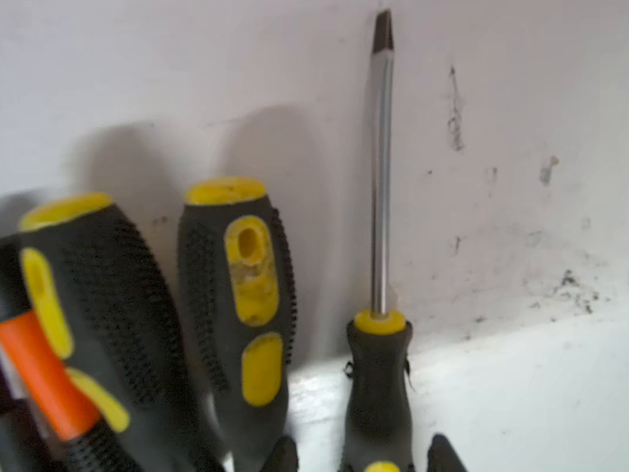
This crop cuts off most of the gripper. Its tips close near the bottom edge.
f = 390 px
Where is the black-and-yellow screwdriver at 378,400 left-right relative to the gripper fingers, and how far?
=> Right: 0.004 meters.
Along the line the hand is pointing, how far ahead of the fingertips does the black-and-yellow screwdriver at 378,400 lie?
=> ~0.005 meters.
